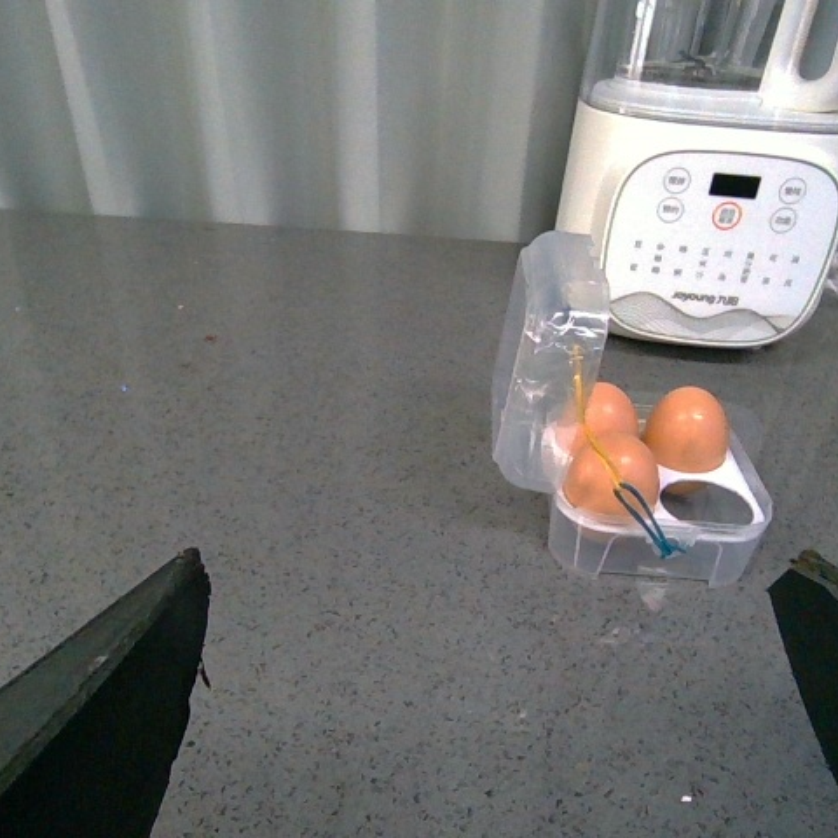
(1) Range to the box at column 556, row 327? No need to be exact.
Solution: 264 millimeters
(2) What's the left-right separation from the fingertips to the box at column 556, row 327? No need to be exact.
Solution: Right: 39 millimeters
